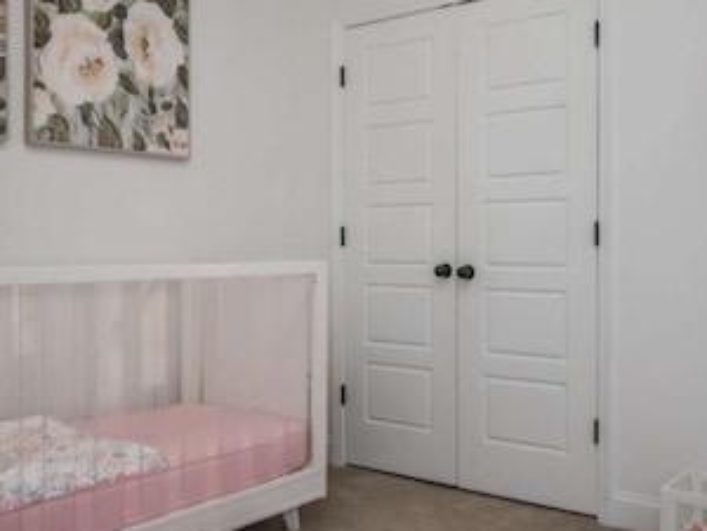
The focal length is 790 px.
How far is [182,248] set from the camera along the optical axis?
10.0ft

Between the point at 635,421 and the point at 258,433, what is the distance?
1259 mm

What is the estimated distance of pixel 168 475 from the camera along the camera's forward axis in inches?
85.6

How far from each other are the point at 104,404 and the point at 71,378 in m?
0.13

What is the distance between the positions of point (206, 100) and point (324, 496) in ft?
5.22

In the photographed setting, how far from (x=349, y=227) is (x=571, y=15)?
4.07ft

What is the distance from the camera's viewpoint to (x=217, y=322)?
232 centimetres

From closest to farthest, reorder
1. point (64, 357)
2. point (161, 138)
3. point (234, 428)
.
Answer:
point (64, 357)
point (234, 428)
point (161, 138)

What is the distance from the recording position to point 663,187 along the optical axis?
8.43ft

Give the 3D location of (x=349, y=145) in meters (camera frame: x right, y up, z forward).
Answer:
(-0.02, 0.52, 3.38)

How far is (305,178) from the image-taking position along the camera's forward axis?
3494 millimetres

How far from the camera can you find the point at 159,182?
9.72 ft

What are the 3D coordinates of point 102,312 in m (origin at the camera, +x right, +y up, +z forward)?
(-0.64, -0.12, 2.03)

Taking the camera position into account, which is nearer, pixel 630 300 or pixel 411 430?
pixel 630 300

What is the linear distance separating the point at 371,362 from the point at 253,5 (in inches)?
62.9

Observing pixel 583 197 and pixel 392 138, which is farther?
pixel 392 138

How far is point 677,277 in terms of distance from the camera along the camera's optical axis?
2.55 metres

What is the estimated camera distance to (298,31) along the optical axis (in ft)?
11.5

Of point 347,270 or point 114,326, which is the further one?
point 347,270

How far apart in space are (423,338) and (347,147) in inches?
34.9

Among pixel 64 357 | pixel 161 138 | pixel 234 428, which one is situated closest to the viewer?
pixel 64 357

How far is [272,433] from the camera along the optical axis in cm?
249

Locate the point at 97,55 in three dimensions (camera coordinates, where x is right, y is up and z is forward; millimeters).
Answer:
(-879, 722, 2704)
